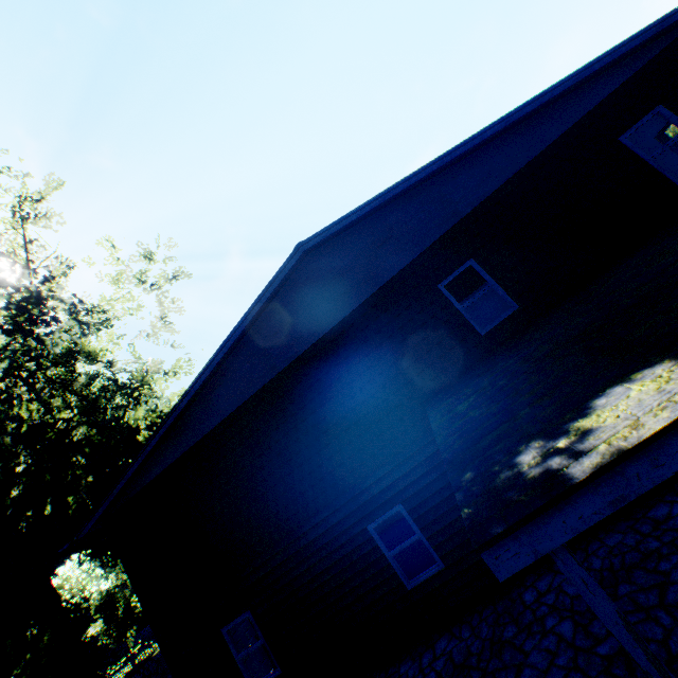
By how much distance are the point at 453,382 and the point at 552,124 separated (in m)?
6.53

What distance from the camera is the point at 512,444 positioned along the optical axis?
3.98 m

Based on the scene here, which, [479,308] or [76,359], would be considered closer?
[479,308]

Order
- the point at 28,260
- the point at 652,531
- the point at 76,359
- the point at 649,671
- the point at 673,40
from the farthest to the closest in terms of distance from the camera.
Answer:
1. the point at 76,359
2. the point at 28,260
3. the point at 673,40
4. the point at 652,531
5. the point at 649,671

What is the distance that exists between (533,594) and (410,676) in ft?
9.83

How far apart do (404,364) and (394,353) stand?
1.22 feet

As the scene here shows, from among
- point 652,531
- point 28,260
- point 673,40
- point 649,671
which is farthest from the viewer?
point 28,260

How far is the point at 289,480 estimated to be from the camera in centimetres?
891

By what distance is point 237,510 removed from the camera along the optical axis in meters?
9.23

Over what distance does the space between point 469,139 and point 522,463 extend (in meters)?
7.48

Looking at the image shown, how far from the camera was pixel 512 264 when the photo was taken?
7918 millimetres

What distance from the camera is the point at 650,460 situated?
275 cm

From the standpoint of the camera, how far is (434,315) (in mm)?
8297

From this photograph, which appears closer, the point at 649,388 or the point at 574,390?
the point at 649,388

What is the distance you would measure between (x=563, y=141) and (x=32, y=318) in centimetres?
1637

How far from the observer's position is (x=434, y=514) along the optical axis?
782cm

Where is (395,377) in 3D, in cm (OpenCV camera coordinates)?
(141, 96, 841)

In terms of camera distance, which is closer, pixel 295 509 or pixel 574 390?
pixel 574 390

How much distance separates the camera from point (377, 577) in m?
8.02

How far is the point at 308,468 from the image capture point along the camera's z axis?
28.8ft

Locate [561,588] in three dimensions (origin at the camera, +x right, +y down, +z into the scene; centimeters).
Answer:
(411, 460, 625)

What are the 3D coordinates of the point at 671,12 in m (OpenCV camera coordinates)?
(6.86, -6.75, 7.00)

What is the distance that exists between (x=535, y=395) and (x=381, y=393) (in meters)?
4.21
